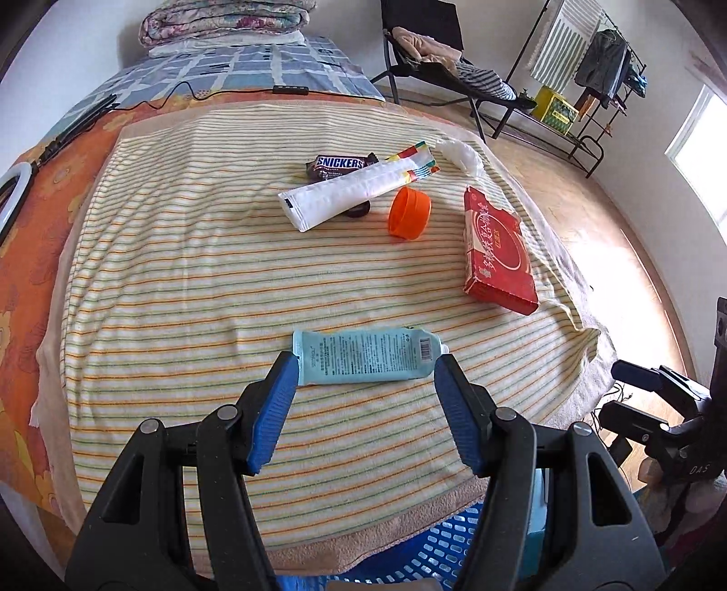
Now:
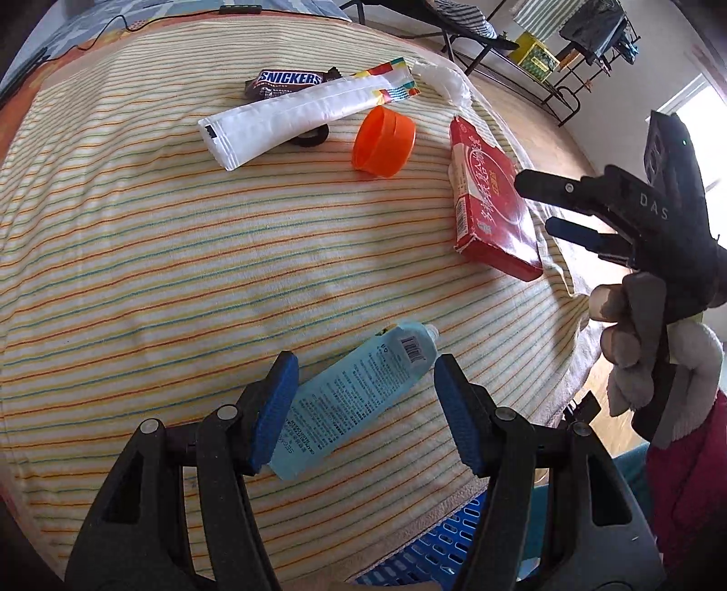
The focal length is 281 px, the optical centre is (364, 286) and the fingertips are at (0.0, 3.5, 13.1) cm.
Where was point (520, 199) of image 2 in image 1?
[521, 251]
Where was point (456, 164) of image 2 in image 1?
[466, 226]
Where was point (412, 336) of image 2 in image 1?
[427, 338]
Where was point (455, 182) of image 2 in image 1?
[466, 240]
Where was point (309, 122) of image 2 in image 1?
[356, 199]
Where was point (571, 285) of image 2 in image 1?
[578, 321]
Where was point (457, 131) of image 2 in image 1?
[468, 199]
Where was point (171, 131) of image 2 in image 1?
[254, 198]
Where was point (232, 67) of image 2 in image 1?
[294, 149]
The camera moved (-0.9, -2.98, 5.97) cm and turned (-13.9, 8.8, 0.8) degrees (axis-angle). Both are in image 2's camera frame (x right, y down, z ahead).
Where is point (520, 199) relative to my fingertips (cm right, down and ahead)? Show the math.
Match in image 1: (521, 251)
Lens distortion: significant, but it mostly cancels in the depth
Without the rotation = (521, 251) rotated by (13.9, -8.8, -0.8) degrees = (475, 181)
Shift in x = 475 - 520 = -45 px
Pixels from centre = 475 - 364 = 111 px
Depth = (focal length × move right - pixels from centre × move ahead) / shift = (281 × (-0.9) - 111 × 5.97) / (-45) = (-252.9 - 662.67) / (-45) = -915.57 / (-45) = 20.3 cm
Right of the camera ≈ 13.1 cm
Down from the camera ≈ -7.4 cm
From the fingertips = (right, down, depth) - fingertips = (13.1, -7.4, 20.3) - (0.0, 3.5, 13.1) = (13.1, -10.9, 7.2) cm
Would the fingertips close on that exact spot? no
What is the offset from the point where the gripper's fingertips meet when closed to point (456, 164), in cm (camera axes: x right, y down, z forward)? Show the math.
Match in image 1: (466, 226)
Lens distortion: significant, but it mostly cancels in the depth
Without the rotation = (466, 226) rotated by (13.9, -8.8, -0.8) degrees = (424, 152)
Shift in x = 424 - 456 = -32 px
Pixels from centre = 424 - 364 = 60 px
Depth = (focal length × move right - pixels from centre × move ahead) / shift = (281 × (-0.9) - 60 × 5.97) / (-32) = (-252.9 - 358.2) / (-32) = -611.1 / (-32) = 19.1 cm
Right of the camera ≈ 7.0 cm
Down from the camera ≈ -9.3 cm
From the fingertips = (right, down, depth) - fingertips = (7.0, -9.3, 19.1) - (0.0, 3.5, 13.1) = (7.0, -12.8, 6.0) cm
Would the fingertips close on that exact spot? no
